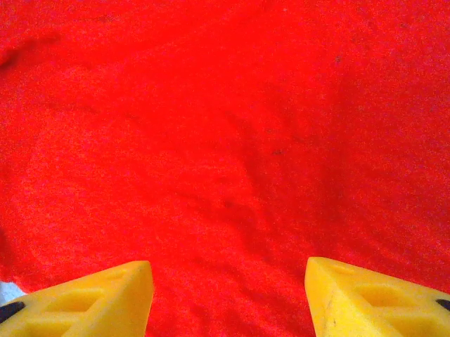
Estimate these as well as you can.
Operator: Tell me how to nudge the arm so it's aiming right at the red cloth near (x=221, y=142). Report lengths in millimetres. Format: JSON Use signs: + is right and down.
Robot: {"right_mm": -4, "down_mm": -10}
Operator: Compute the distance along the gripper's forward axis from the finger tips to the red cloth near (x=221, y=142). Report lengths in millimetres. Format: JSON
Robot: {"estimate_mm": 103}
